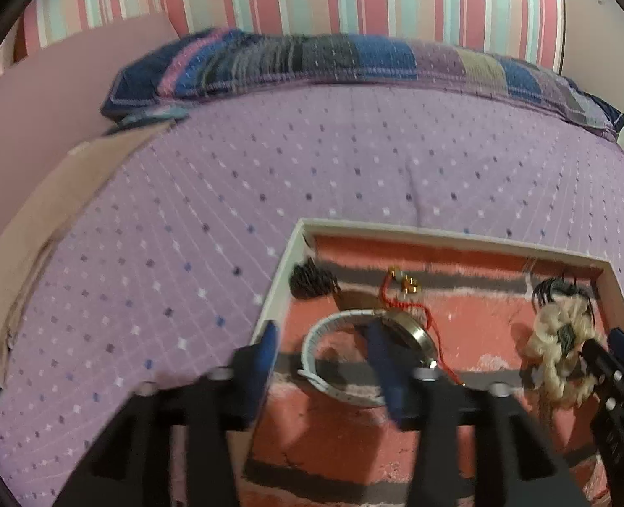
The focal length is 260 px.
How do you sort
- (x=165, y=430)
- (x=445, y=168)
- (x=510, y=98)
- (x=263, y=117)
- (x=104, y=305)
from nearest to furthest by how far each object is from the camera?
(x=165, y=430) → (x=104, y=305) → (x=445, y=168) → (x=263, y=117) → (x=510, y=98)

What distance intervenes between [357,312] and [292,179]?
0.206 metres

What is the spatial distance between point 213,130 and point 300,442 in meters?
0.536

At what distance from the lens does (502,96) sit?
0.531 metres

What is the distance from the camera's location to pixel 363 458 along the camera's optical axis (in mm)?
116

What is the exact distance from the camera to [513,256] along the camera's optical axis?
17.2 cm

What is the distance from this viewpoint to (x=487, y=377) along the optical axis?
0.436 feet

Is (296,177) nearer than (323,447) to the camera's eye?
No

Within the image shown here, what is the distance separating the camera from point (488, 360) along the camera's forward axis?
141 mm

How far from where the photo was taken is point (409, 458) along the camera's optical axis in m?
0.110

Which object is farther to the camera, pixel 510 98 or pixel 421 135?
pixel 510 98

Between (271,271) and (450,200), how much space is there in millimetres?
201

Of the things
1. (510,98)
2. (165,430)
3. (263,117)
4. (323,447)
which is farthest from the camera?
(510,98)

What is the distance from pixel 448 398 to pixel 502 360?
0.128 m

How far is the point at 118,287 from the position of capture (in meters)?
0.221

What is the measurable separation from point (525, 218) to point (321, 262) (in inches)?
9.49

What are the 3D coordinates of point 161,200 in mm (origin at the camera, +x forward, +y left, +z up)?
(314, 212, 74)

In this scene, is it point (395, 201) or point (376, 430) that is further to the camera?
point (395, 201)

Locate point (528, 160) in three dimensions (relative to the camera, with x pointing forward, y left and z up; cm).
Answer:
(30.4, -36.8, 16.2)

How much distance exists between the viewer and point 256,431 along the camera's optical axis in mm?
133

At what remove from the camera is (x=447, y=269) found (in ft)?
0.636

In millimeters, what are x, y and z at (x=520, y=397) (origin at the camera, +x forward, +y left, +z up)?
(116, -145, -101)

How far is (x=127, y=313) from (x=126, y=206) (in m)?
0.213
